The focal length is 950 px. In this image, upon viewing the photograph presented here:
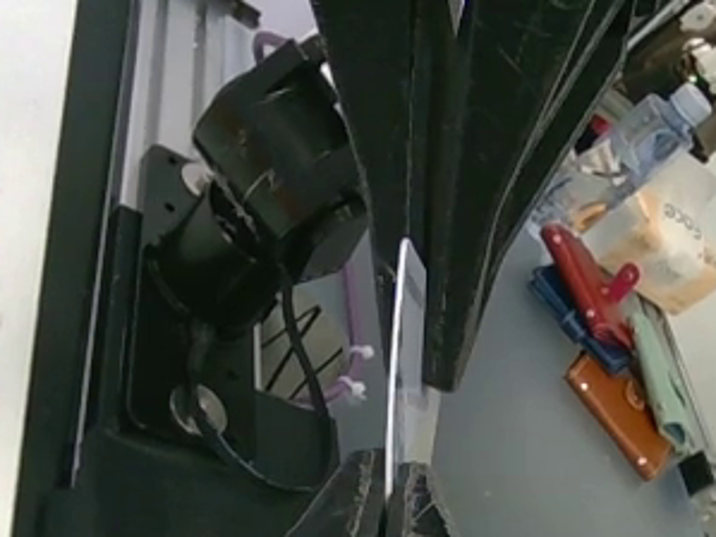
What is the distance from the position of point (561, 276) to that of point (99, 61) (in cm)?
39.6

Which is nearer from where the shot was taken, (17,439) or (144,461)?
(17,439)

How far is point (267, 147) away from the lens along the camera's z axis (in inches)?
16.12

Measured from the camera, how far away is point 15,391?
0.403 metres

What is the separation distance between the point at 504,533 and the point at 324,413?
14.2 cm

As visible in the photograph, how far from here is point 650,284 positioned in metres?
0.892

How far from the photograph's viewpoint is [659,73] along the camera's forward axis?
142.1 cm

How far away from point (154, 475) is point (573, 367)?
15.83 inches

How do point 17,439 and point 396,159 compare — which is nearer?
point 396,159

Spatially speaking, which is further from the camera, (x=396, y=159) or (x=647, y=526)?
(x=647, y=526)

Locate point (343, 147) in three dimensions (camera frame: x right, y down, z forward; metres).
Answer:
(-0.005, -0.050, 0.402)

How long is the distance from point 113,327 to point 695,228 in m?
0.640

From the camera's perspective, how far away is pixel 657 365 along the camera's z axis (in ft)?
2.558

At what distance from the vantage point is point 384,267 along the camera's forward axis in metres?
0.159

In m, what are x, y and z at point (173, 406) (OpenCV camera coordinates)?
(-0.086, 0.065, 0.441)

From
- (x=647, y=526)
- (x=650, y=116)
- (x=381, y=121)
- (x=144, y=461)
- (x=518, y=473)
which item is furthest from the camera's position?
(x=650, y=116)

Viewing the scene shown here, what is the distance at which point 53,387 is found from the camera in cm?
42.0

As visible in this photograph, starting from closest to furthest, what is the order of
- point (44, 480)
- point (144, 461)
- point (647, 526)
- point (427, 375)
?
1. point (427, 375)
2. point (44, 480)
3. point (144, 461)
4. point (647, 526)

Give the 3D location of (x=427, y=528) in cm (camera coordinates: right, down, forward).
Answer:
(0.8, 3.0, 10.7)

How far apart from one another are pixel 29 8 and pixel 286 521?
1.105ft

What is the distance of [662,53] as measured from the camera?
1394 mm

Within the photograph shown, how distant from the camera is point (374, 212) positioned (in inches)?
6.06

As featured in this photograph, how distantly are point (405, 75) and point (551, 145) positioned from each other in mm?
50
